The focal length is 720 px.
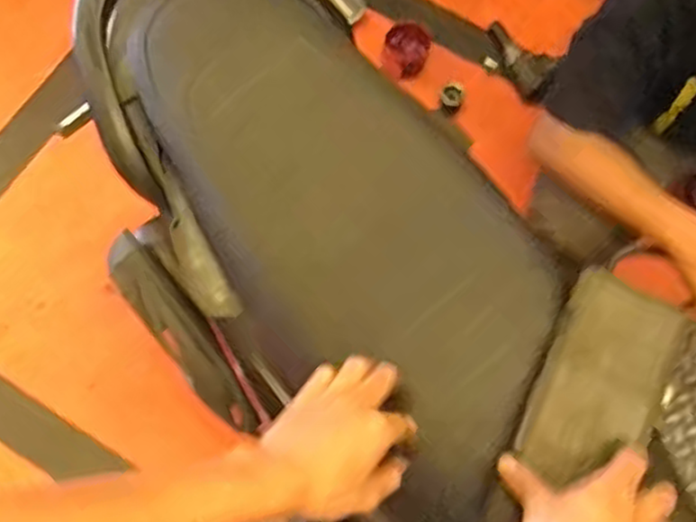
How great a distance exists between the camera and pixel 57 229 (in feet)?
4.903

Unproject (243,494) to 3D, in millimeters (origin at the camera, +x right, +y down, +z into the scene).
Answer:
(-64, 143, 435)

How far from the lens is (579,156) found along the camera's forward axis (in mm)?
1080

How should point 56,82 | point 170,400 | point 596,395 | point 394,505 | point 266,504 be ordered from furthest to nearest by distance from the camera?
1. point 56,82
2. point 170,400
3. point 394,505
4. point 596,395
5. point 266,504

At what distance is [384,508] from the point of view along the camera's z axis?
1.001 metres

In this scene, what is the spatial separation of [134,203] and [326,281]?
58.4 centimetres

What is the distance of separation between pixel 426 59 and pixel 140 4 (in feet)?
3.552

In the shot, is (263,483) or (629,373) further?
(629,373)

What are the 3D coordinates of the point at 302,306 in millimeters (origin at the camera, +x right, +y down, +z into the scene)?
(-71, 71, 1122)

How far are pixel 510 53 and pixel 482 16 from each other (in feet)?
0.534

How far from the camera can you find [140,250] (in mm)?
1045

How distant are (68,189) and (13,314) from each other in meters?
0.284

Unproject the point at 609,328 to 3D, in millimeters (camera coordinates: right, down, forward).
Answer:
(220, 58, 618)

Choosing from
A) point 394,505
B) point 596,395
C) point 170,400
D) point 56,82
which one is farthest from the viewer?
point 56,82

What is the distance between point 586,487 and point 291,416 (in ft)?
0.699

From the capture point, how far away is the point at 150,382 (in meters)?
1.384

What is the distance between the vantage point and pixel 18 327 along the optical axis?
56.80 inches

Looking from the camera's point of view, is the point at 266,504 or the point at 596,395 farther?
the point at 596,395

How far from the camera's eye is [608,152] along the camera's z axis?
41.64 inches

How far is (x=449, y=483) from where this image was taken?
985 millimetres

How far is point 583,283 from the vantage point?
2.053 feet

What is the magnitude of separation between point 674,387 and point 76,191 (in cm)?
128.2
